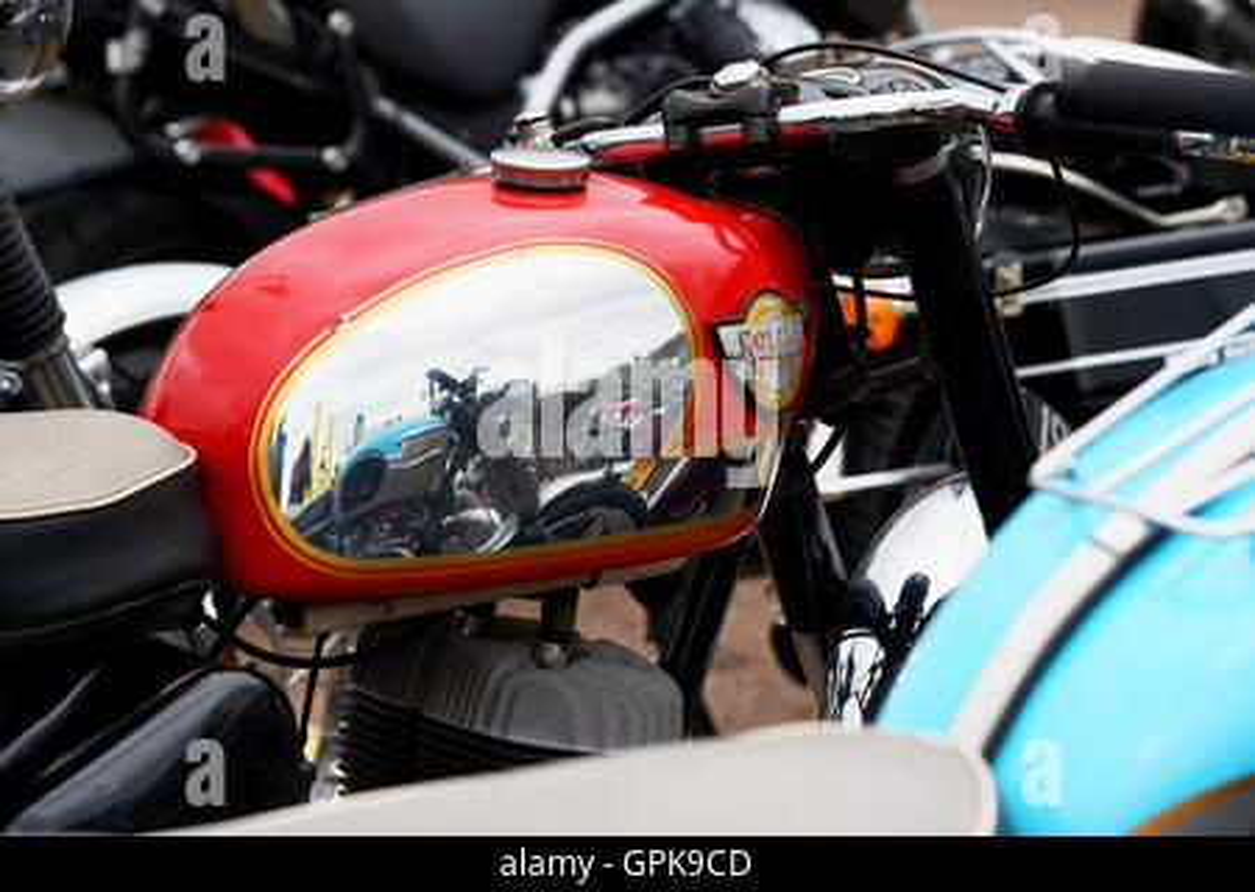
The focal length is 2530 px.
How long is the tank badge at its longest point?
approx. 0.09 m
how long is the thing, the chrome fuel cap
approx. 0.07 m
Determine the distance from the tank badge @ (765,349) to the chrome fuel cap @ (542,168).
approx. 0.21 m
